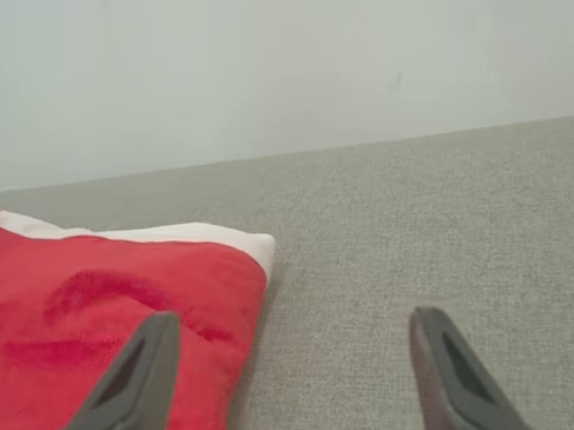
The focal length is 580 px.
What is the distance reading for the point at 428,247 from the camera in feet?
0.90

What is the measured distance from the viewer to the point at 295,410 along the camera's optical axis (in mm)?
207

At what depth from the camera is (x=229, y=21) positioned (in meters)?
0.60

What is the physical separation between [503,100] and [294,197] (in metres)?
0.29

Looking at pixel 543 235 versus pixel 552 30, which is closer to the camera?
pixel 543 235

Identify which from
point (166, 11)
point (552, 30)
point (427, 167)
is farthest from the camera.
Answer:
point (166, 11)

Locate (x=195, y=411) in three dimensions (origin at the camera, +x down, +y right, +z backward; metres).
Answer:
(0.065, -0.031, -0.186)

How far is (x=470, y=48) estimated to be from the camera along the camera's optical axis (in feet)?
1.80

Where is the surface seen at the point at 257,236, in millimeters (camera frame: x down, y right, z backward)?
(10, -13, -274)

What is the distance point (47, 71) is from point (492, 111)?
1.548ft

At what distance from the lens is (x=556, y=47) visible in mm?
527

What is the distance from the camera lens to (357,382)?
21.2cm

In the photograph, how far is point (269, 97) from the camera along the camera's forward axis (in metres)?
0.62

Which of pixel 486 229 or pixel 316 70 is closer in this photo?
pixel 486 229

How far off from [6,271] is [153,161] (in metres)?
0.46

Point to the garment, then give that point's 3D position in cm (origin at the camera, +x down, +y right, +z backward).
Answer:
[11,364], at (5.4, -9.9, -20.8)

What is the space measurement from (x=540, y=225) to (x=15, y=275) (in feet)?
0.76

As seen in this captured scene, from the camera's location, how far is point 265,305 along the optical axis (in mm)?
267
